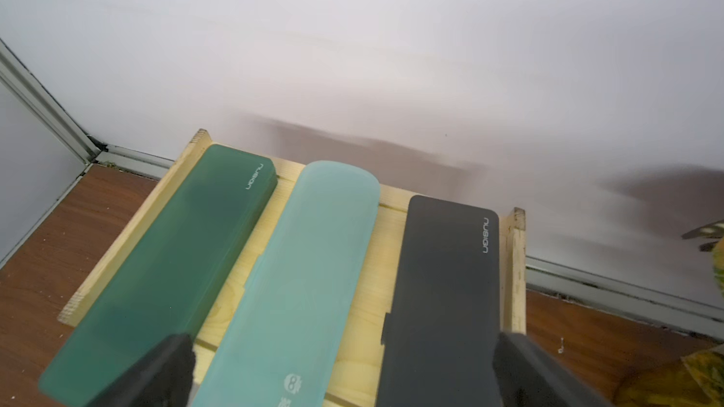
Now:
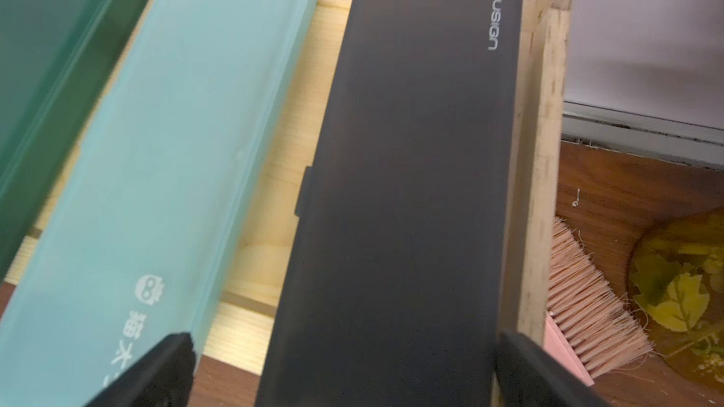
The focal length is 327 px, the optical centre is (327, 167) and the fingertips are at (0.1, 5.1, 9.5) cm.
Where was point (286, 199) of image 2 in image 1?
[363, 331]
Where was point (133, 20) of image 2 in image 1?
[265, 202]
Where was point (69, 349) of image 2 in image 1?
out of view
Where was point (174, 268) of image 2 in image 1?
[307, 370]
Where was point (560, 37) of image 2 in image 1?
[521, 245]
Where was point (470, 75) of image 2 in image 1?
[474, 267]
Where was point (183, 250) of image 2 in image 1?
[312, 358]
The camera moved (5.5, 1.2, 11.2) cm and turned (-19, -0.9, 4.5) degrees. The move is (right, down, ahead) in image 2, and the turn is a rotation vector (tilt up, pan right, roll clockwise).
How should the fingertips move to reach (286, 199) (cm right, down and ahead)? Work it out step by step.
In image 1: (363, 331)
Lens distortion: small
Corrected for the turn = (363, 331) rotated by (19, 0.9, -4.5) degrees = (372, 208)
Parallax in x = 372 − 286 = 86 px
Pixels from centre = 372 − 327 = 45 px
Depth = (focal length × move right − pixels from centre × move ahead) / parallax = (327 × 5.5 − 45 × 11.2) / 86 = (1798.5 − 504) / 86 = 1294.5 / 86 = 15.1 cm
Right of the camera = (x − centre x) × depth / focal length = (286 − 327) × 15.1 / 327 = -1.9 cm
Down from the camera = (y − centre y) × depth / focal length = (199 − 167) × 15.1 / 327 = 1.5 cm
From the fingertips = (right, down, depth) − fingertips = (-1.9, 1.5, 15.1) − (0.1, 5.1, 9.5) = (-2.0, -3.6, 5.6) cm
Would closing now pinch that exact spot? no
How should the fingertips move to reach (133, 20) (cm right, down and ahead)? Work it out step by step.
In image 1: (265, 202)
Lens distortion: small
Corrected for the turn = (265, 202) rotated by (19, 0.9, -4.5) degrees = (268, 97)
Parallax in x = 268 − 133 = 135 px
Pixels from centre = 268 − 327 = -59 px
Depth = (focal length × move right − pixels from centre × move ahead) / parallax = (327 × 5.5 − (-59) × 11.2) / 135 = (1798.5 − (-660.8)) / 135 = 2459.3 / 135 = 18.2 cm
Right of the camera ≈ -10.9 cm
Down from the camera ≈ -7.7 cm
From the fingertips = (right, down, depth) − fingertips = (-10.9, -7.7, 18.2) − (0.1, 5.1, 9.5) = (-11.0, -12.8, 8.7) cm
Would closing now pinch that exact spot? no
